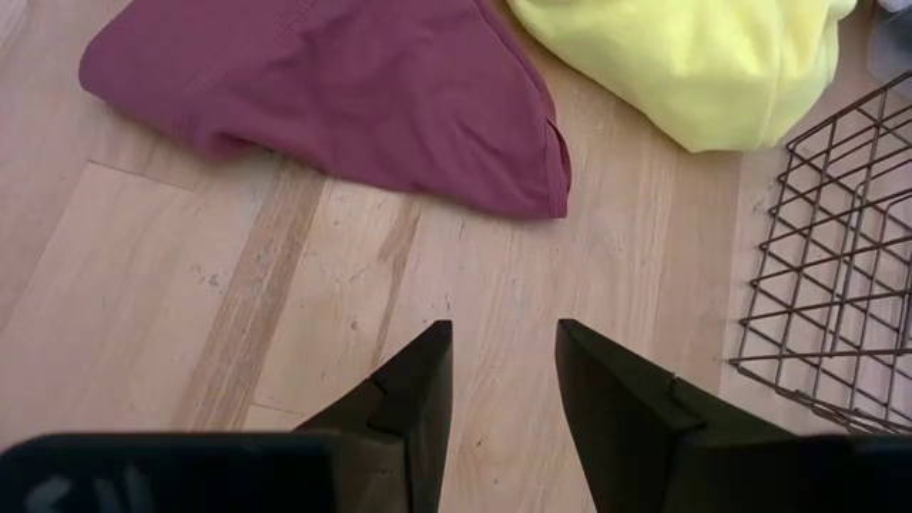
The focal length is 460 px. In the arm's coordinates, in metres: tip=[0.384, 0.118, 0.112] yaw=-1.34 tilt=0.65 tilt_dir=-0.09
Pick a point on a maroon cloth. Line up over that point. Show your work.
Maroon cloth: at (385, 87)
Spot straight below the gripper: (424, 357)
Gap right in the image ≈ -0.026 m
Gap up in the image ≈ 0.119 m
Image right, in the arm's axes = (cos(yaw), sin(yaw)) = (cos(-1.34), sin(-1.34)) = (0.229, -0.973)
Image up, in the arm's axes = (-sin(yaw), cos(yaw)) = (0.973, 0.229)
Move = gap right × image right + gap up × image up = -0.026 × (0.229, -0.973) + 0.119 × (0.973, 0.229) = (0.110, 0.053) m
New position = tip + move = (0.384, 0.118) + (0.110, 0.053) = (0.494, 0.171) m
Distance to move = √(0.110² + 0.053²) = 0.122 m
Lined up before the move (within 0.02 m)? 0.122 ≥ 0.02, so no
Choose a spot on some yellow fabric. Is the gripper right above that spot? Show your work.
Yellow fabric: at (720, 64)
Spot straight below the gripper: (424, 357)
Gap right in the image ≈ 0.136 m
Gap up in the image ≈ 0.142 m
Image right, in the arm's axes = (cos(yaw), sin(yaw)) = (cos(-1.34), sin(-1.34)) = (0.229, -0.973)
Image up, in the arm's axes = (-sin(yaw), cos(yaw)) = (0.973, 0.229)
Move = gap right × image right + gap up × image up = 0.136 × (0.229, -0.973) + 0.142 × (0.973, 0.229) = (0.169, -0.100) m
New position = tip + move = (0.384, 0.118) + (0.169, -0.100) = (0.553, 0.018) m
Distance to move = √(0.169² + (-0.100)²) = 0.196 m
Lined up (within 0.02 m)? 0.196 ≥ 0.02, so no
